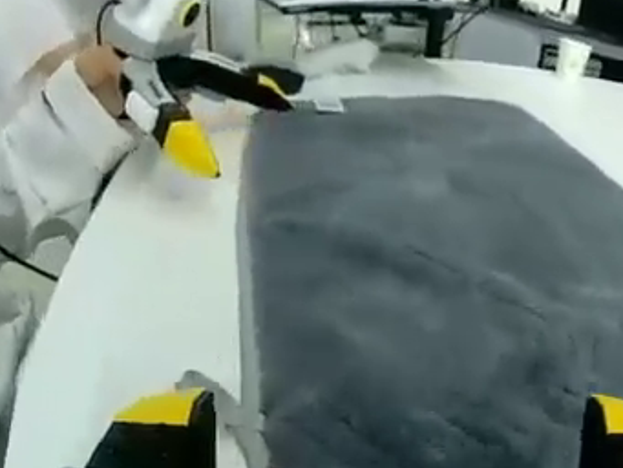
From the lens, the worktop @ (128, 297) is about 8.4 inches away.
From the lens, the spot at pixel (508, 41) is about 77.0 inches away.
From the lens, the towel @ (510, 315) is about 7.1 inches away.
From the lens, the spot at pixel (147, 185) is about 12.4 inches away.
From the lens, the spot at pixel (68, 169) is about 12.7 inches away.
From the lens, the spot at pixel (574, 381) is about 5.6 inches away.
